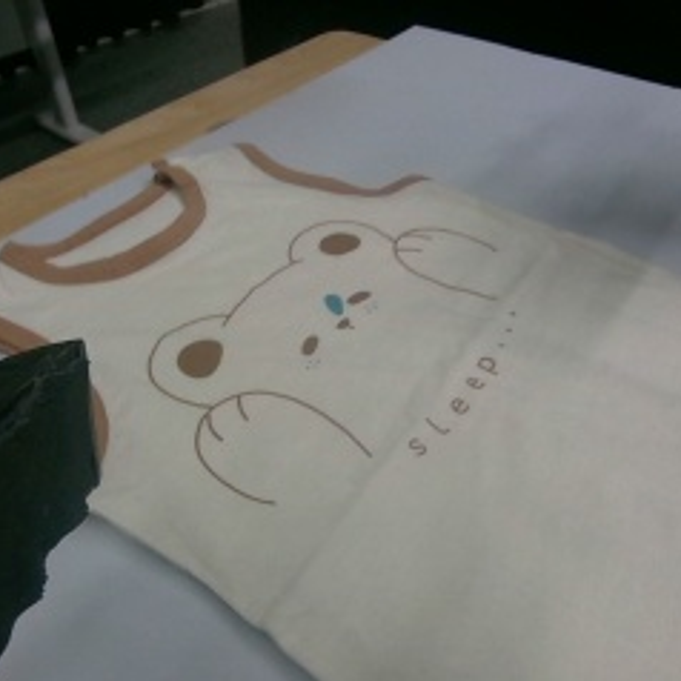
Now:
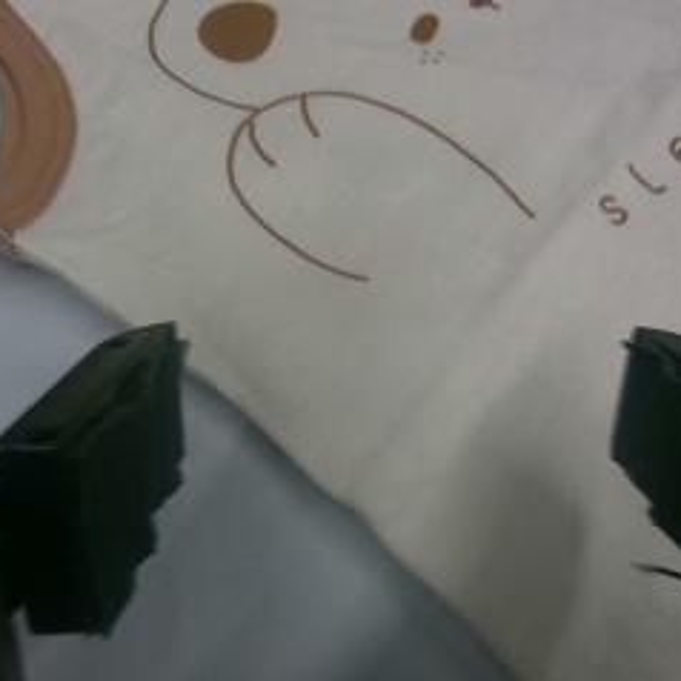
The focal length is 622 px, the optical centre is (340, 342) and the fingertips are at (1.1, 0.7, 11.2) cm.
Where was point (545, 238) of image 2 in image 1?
[377, 468]
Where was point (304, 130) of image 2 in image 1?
[239, 416]
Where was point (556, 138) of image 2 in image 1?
[385, 407]
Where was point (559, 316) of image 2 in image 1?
[385, 513]
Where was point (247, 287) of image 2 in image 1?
[207, 514]
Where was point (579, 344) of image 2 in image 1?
[396, 530]
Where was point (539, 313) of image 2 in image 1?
[373, 513]
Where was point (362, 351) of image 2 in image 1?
[271, 544]
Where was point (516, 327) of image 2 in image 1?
[360, 523]
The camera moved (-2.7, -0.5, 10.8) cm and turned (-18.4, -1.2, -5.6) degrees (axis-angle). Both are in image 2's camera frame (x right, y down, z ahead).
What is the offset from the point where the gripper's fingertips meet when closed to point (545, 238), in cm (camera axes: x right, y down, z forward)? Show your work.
Match in image 1: (377, 468)
Lens distortion: small
With the camera's turn undone = (377, 468) rotated by (18.4, 1.2, 5.6) degrees = (387, 270)
Shift in x = 387 - 545 = -158 px
Pixels from centre = 387 - 340 = 47 px
Depth = (focal length * move right - pixels from centre * move ahead) / shift = (622 * (-2.7) - 47 * 10.8) / (-158) = (-1679.4 - 507.6) / (-158) = -2187 / (-158) = 13.8 cm
Right of the camera = (x - centre x) * depth / focal length = (545 - 340) * 13.8 / 622 = 4.5 cm
Down from the camera = (y - centre y) * depth / focal length = (238 - 342) * 13.8 / 622 = -2.3 cm
Offset = (right, down, depth) - fingertips = (4.5, -2.3, 13.8) - (1.1, 0.7, 11.2) = (3.4, -3.0, 2.6) cm
Between the fingers? no
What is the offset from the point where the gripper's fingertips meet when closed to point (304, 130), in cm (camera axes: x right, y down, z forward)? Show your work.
Match in image 1: (239, 416)
Lens distortion: small
With the camera's turn undone = (239, 416) rotated by (18.4, 1.2, 5.6) degrees = (254, 205)
Shift in y = 205 - 130 = 75 px
Pixels from centre = 205 - 342 = -137 px
Depth = (focal length * move down - pixels from centre * move ahead) / shift = (622 * (-0.5) - (-137) * 10.8) / 75 = (-311 - (-1479.6)) / 75 = 1168.6 / 75 = 15.6 cm
Right of the camera = (x - centre x) * depth / focal length = (304 - 340) * 15.6 / 622 = -0.9 cm
Down from the camera = (y - centre y) * depth / focal length = (130 - 342) * 15.6 / 622 = -5.3 cm
Offset = (right, down, depth) - fingertips = (-0.9, -5.3, 15.6) - (1.1, 0.7, 11.2) = (-2.0, -6.0, 4.4) cm
Between the fingers? no
